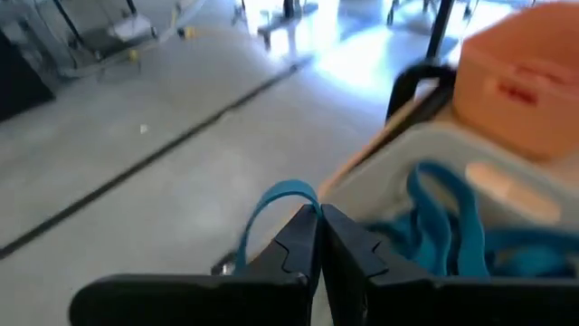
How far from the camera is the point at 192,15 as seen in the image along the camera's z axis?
2948 millimetres

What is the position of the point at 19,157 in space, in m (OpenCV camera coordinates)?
(-1.554, -0.052, 1.654)

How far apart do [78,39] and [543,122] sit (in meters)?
3.174

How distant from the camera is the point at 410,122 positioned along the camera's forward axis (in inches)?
12.56

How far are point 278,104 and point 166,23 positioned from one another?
72.91 inches

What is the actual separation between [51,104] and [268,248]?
260.6cm

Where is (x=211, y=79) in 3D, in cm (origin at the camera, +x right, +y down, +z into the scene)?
(-58.1, -62.5, 210.3)

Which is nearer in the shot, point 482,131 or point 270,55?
point 482,131

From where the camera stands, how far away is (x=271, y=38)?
2.494m

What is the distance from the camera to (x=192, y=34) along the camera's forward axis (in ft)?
8.667

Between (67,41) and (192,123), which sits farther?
(67,41)

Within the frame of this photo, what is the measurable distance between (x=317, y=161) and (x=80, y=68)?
2.126 m

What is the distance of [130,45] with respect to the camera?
2.525 metres

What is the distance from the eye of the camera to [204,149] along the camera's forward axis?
1.598 meters

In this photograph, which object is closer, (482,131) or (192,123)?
(482,131)

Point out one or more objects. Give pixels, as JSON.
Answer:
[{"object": "blue rubber band", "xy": [289, 187]}]

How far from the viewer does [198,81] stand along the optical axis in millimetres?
2094

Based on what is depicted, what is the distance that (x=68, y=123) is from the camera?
72.70 inches
